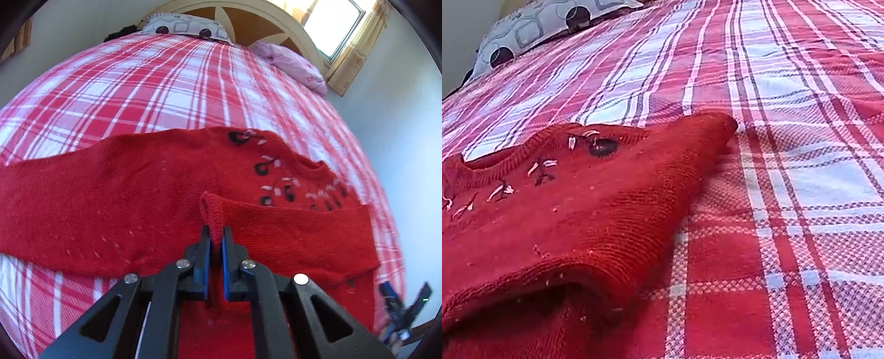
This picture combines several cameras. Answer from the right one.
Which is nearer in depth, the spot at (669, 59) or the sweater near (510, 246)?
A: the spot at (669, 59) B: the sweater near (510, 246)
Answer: B
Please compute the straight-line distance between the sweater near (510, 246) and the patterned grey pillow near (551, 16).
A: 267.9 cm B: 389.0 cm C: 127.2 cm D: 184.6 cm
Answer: C
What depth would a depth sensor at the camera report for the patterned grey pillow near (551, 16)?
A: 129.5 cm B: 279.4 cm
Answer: A
